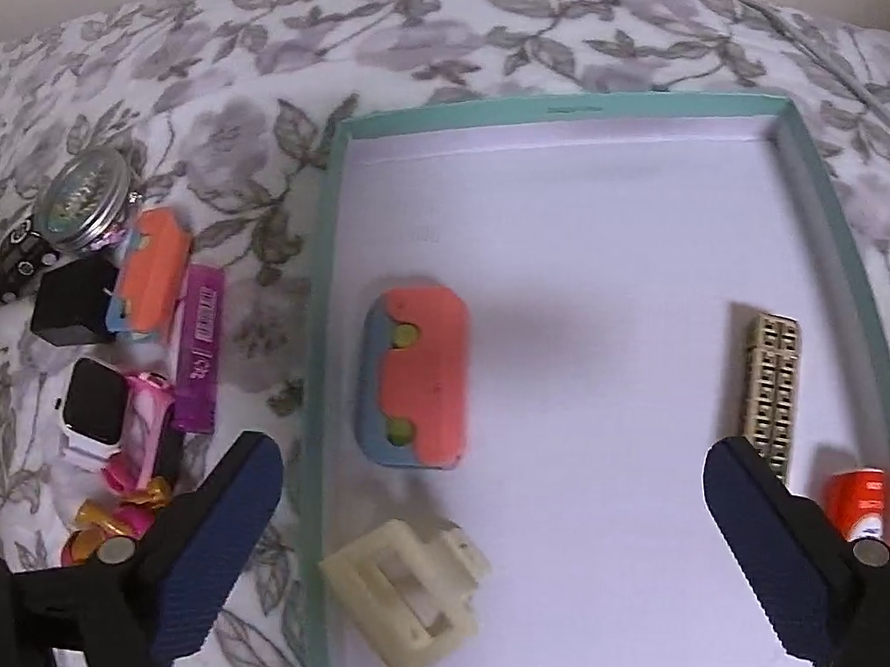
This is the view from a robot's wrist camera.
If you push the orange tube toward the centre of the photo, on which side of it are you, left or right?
right
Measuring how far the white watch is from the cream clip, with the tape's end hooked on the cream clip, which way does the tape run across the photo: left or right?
left
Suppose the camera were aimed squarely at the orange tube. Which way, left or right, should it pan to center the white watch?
left
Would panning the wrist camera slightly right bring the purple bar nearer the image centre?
no
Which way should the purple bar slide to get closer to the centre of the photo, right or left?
right
